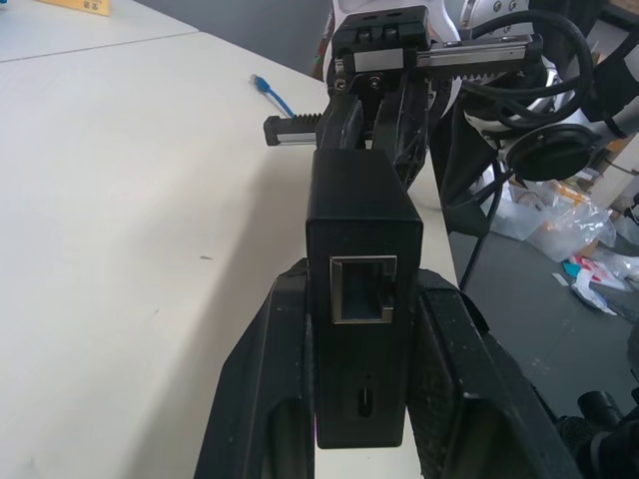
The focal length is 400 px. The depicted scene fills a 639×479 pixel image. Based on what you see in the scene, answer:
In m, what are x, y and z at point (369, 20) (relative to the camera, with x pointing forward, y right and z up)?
(0.159, 0.020, 0.091)

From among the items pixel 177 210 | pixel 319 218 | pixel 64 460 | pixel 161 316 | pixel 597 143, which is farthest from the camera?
pixel 597 143

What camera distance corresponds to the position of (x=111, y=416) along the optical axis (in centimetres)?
13.7

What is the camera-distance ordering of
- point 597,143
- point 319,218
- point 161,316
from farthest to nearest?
point 597,143
point 161,316
point 319,218

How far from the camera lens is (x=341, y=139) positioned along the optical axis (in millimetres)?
134

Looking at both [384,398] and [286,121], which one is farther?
[286,121]

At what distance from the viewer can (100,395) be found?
141 millimetres

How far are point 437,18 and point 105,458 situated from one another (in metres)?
0.22

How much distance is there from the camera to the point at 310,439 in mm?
63

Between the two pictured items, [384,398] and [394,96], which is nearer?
[384,398]

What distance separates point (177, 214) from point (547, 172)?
0.28 metres

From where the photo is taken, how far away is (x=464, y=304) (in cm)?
7.4

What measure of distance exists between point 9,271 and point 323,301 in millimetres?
162

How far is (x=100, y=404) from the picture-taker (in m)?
0.14

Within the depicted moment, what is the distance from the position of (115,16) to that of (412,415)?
64.7cm

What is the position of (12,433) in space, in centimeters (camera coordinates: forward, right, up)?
(12.3, -9.7, -6.1)

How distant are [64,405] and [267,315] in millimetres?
110

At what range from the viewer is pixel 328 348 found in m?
0.08

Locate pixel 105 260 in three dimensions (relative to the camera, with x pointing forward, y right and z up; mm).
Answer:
(189, -104, -9)

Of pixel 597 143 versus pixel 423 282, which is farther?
pixel 597 143

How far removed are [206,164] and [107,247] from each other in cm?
11.9

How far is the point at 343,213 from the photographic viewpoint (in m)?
0.07

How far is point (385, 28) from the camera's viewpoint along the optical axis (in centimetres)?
15.5
